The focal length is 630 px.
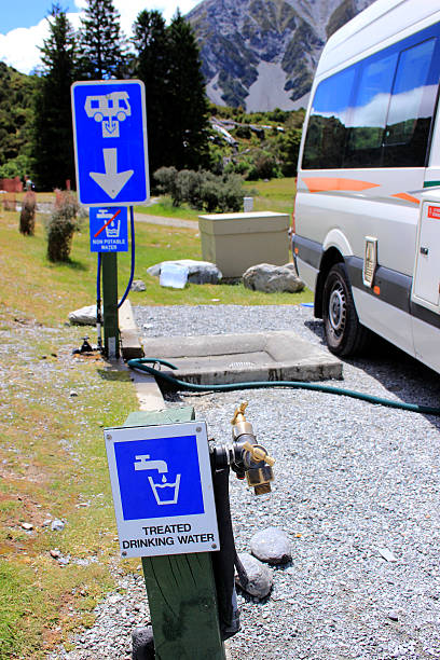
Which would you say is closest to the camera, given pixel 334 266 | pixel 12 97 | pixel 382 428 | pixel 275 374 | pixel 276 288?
pixel 382 428

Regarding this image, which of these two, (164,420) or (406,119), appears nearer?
(164,420)

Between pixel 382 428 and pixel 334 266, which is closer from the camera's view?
pixel 382 428

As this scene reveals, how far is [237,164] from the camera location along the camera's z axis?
46531 millimetres

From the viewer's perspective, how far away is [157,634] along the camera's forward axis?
6.78 ft

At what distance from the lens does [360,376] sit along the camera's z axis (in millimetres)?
5941

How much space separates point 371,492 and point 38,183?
41.2 metres

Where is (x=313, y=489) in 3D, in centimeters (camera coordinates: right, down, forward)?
(54, 92, 365)

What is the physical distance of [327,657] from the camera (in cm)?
242

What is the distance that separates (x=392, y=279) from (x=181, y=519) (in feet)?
12.1

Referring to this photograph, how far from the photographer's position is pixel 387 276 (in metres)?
5.23

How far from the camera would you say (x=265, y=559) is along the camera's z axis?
2959 mm

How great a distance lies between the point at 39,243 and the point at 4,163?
44.8 meters

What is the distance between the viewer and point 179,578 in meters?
2.03

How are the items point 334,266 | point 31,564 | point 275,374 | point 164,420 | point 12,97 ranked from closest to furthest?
point 164,420 → point 31,564 → point 275,374 → point 334,266 → point 12,97

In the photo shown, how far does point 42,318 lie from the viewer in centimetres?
748

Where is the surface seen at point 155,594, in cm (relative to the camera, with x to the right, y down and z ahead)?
(-21, 85, 204)

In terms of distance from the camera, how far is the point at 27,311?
7.66 meters

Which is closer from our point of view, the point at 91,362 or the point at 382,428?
the point at 382,428

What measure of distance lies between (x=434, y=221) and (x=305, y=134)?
3.88m

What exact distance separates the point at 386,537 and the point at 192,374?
8.62ft

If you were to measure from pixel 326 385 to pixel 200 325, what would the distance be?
9.44ft

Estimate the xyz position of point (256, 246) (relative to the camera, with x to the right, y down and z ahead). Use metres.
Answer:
(0.71, -1.64, 12.43)
